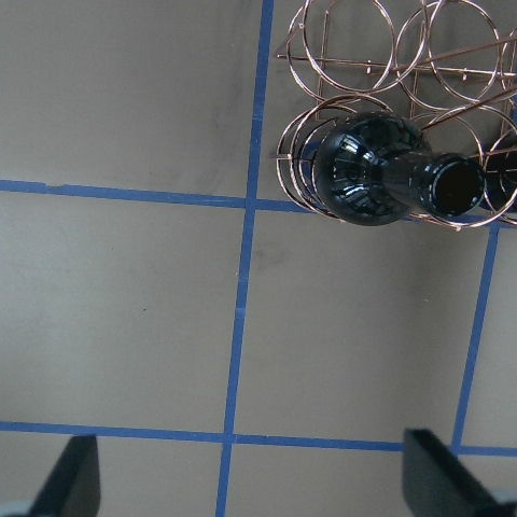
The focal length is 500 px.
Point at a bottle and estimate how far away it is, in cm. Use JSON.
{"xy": [378, 172], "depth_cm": 27.7}
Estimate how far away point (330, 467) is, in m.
0.521
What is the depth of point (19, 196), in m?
0.461
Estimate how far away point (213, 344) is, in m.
0.494
